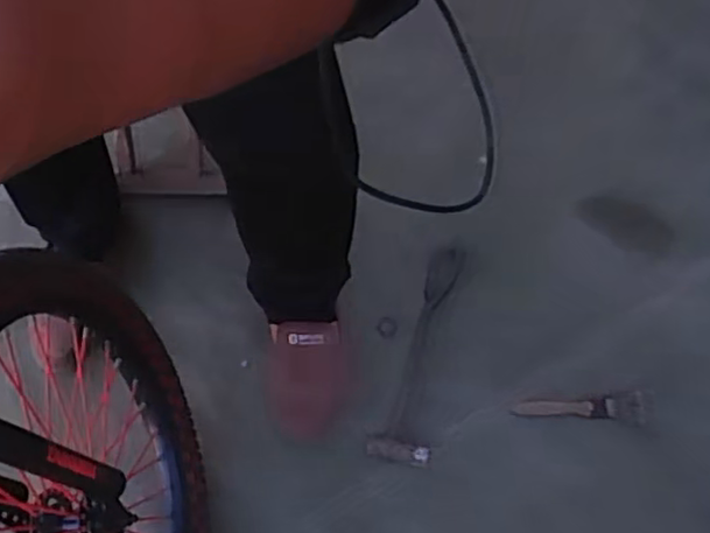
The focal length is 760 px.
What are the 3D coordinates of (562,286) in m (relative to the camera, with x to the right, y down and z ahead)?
(0.257, 0.029, 1.025)

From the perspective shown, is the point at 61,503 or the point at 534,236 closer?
the point at 61,503

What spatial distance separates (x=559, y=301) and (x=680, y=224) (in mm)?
235

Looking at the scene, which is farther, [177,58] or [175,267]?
[175,267]

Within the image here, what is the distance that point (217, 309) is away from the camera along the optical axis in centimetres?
98.1

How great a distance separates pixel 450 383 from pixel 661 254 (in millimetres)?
347

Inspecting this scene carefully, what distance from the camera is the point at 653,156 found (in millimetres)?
1221

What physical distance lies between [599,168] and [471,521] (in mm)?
590

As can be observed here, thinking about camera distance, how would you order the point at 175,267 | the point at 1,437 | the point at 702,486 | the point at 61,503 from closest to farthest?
the point at 1,437 < the point at 61,503 < the point at 702,486 < the point at 175,267

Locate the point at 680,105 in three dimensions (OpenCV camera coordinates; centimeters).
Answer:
(47.4, -23.4, 125.3)

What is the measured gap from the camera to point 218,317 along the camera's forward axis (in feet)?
3.212

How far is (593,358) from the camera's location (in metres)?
0.973

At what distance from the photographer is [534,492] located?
85.6 centimetres

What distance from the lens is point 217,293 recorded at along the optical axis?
989 millimetres

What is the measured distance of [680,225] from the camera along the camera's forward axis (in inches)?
44.23

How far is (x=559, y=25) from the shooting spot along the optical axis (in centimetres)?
136.3

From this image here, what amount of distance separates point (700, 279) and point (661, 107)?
0.321m

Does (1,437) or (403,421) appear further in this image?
(403,421)

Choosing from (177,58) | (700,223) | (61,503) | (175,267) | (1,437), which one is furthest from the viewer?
(700,223)

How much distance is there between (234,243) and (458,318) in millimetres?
306

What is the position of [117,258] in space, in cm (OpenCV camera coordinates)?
(-31.0, -1.0, 96.2)

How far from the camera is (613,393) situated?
0.939 metres

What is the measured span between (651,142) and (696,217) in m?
0.153
